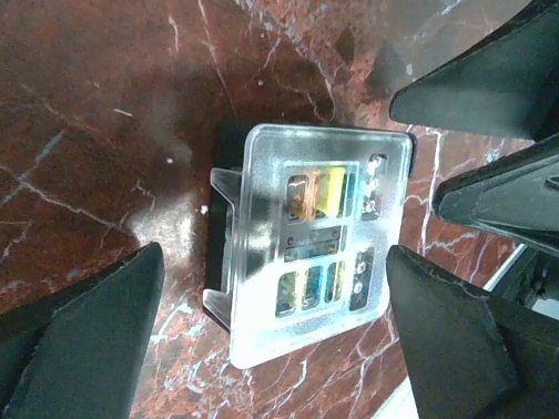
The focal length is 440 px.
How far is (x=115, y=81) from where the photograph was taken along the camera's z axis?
135 mm

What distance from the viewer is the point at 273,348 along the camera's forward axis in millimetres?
158

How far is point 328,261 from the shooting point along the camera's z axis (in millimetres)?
166

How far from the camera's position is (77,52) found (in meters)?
0.125

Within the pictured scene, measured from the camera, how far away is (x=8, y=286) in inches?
5.09

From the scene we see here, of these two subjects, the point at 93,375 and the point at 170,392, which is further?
the point at 170,392

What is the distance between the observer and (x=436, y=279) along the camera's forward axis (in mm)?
109

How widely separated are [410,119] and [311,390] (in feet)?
0.512

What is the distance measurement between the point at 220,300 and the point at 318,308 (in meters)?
0.039

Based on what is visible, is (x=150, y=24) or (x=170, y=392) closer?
(x=150, y=24)

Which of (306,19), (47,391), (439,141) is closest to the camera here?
(47,391)

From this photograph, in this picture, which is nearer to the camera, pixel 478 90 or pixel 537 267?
pixel 478 90

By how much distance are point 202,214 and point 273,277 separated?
1.57 inches

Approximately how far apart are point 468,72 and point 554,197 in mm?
84

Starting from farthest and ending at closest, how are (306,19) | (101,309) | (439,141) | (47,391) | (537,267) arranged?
(537,267) > (439,141) > (306,19) > (101,309) > (47,391)

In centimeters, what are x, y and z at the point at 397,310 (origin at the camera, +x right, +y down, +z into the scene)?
(3.9, 3.3, 14.3)

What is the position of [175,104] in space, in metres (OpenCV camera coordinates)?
(-0.036, -0.037, 0.150)

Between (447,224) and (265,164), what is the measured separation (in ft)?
0.681

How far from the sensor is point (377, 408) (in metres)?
0.301

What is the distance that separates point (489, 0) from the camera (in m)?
0.269

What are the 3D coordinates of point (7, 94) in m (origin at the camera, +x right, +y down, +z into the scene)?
(-0.075, -0.032, 0.117)

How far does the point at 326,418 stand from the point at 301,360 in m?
0.056

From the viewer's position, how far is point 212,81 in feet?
0.514
